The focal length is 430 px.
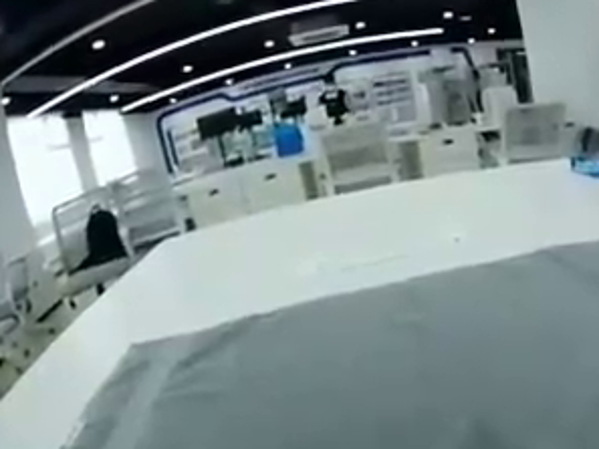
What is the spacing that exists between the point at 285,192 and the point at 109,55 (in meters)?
3.96

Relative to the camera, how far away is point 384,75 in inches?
240.05

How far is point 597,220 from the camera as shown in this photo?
1.822ft

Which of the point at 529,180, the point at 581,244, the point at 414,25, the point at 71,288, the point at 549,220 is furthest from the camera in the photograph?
the point at 414,25

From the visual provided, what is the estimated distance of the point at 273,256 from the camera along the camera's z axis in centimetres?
75.1

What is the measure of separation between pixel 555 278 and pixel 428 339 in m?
0.18

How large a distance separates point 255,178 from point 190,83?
14.213 ft

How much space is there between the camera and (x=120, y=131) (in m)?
6.78

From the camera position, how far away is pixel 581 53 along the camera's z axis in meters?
2.78

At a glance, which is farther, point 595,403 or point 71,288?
point 71,288

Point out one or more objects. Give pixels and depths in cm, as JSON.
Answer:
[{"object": "grey towel", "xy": [408, 399], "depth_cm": 29.0}]

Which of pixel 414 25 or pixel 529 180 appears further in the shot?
pixel 414 25

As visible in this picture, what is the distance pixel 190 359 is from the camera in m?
0.45

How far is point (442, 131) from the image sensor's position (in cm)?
274.9

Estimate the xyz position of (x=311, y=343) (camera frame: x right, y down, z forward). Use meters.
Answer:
(0.011, 0.117, 0.414)

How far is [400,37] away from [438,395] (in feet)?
21.39

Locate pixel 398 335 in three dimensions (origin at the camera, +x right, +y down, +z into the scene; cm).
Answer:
(9.2, 10.4, 38.5)

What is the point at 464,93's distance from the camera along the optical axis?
11.290 ft
